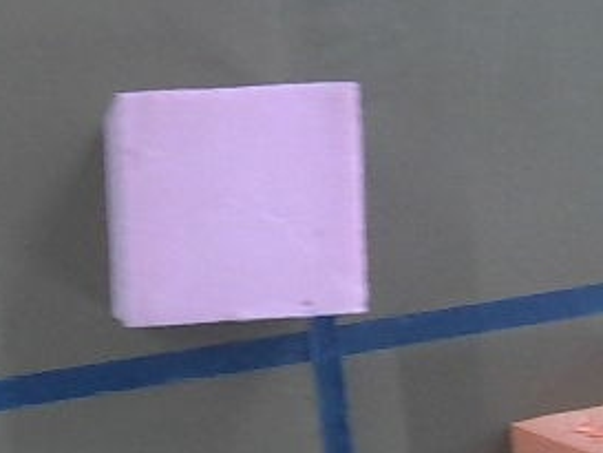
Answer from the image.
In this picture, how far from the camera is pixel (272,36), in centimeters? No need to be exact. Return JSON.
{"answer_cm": 33}
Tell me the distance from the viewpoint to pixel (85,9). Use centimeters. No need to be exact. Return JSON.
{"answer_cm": 31}
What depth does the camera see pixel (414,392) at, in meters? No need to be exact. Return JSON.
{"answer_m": 0.34}
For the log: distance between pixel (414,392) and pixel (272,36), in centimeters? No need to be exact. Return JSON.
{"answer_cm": 12}
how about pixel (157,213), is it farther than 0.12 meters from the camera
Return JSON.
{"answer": true}
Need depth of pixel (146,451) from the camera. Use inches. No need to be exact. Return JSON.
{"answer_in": 12}
